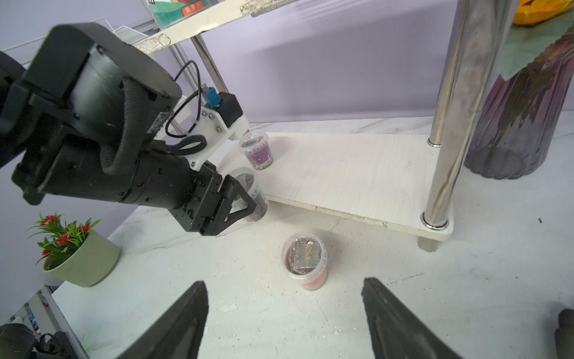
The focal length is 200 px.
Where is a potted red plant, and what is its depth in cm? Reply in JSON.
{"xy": [80, 256], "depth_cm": 44.0}
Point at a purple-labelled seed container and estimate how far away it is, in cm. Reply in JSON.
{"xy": [254, 142], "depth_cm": 45.2}
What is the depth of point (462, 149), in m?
0.184
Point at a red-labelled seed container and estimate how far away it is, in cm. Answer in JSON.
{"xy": [311, 279], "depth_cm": 27.9}
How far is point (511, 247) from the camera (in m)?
0.278
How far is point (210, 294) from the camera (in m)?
0.373
